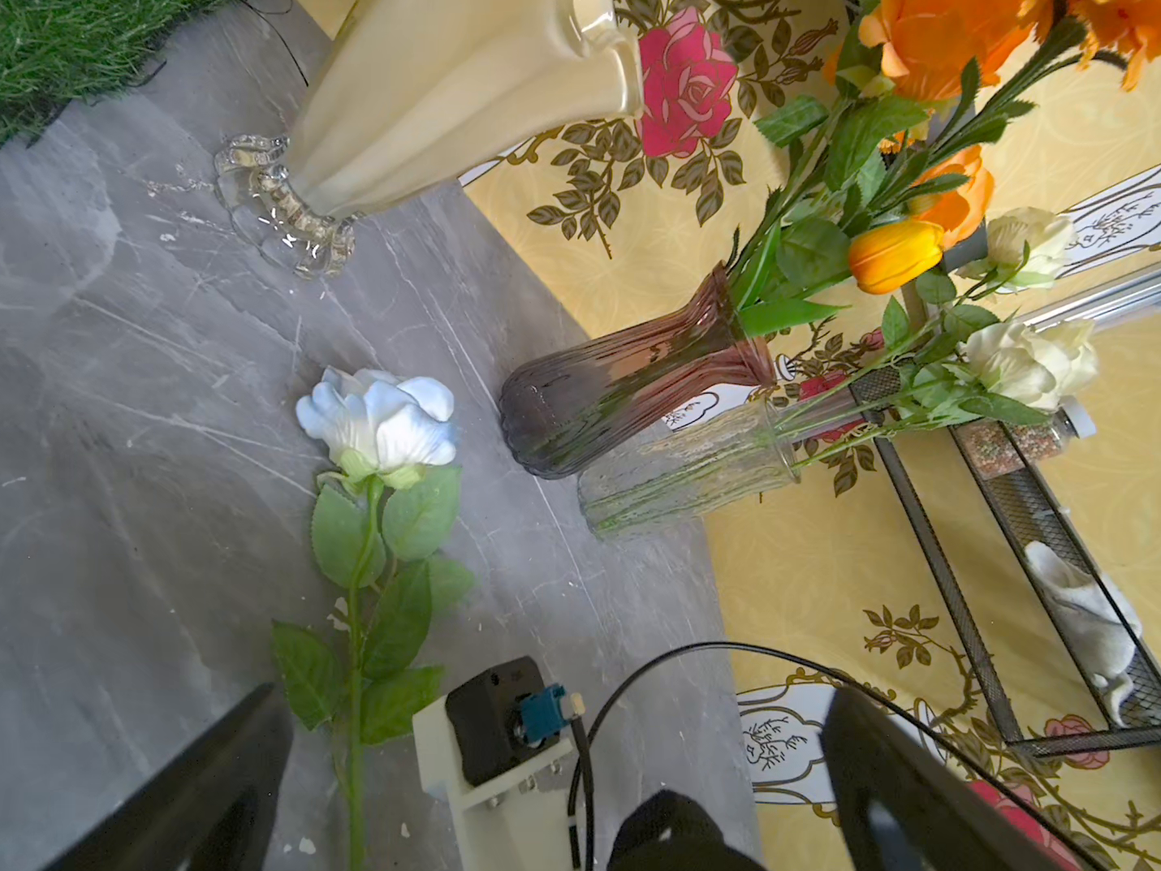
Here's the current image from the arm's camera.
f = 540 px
Find the true width of the small yellow tulip. Measure in centimetres. Number only. Answer: 3.1
